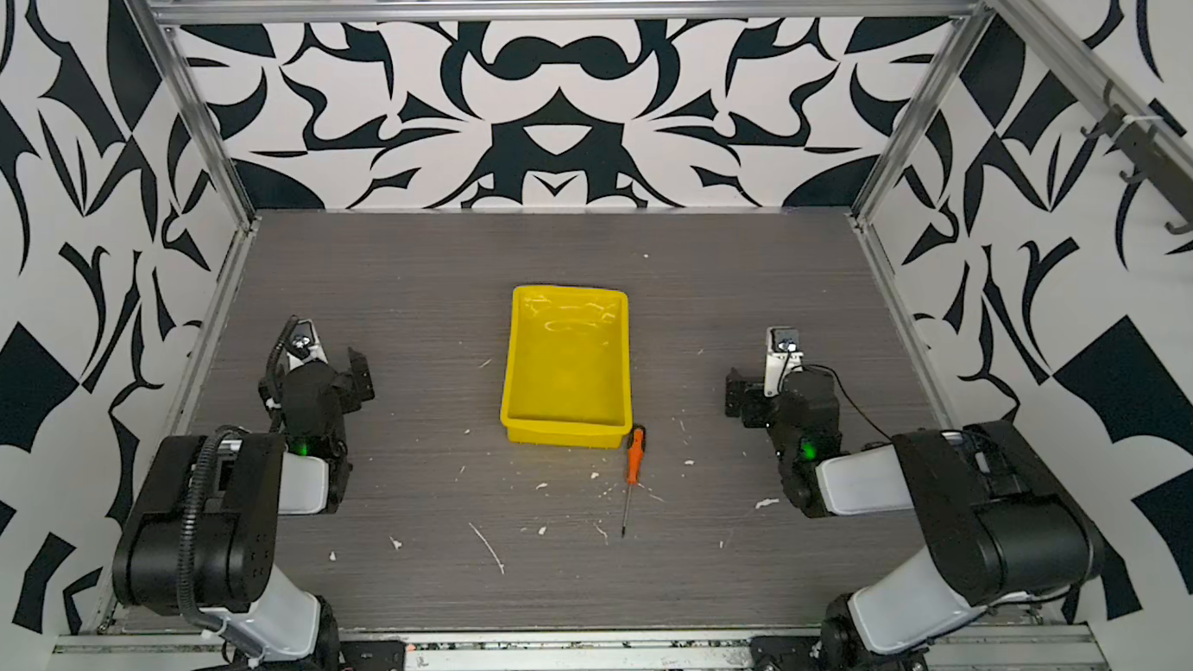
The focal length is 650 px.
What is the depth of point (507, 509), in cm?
88.5
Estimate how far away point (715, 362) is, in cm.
106.6
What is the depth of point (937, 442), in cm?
51.9
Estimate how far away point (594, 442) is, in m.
0.92
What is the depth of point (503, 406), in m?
0.90
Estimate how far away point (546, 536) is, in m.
0.86
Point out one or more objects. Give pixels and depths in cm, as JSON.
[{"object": "orange handled screwdriver", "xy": [637, 435], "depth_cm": 92.7}, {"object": "yellow plastic bin", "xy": [566, 379], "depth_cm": 101.8}]
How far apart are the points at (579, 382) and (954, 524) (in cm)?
58.8
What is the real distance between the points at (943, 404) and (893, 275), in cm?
26.9
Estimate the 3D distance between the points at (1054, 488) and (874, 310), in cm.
68.0
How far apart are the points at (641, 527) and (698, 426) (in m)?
0.18
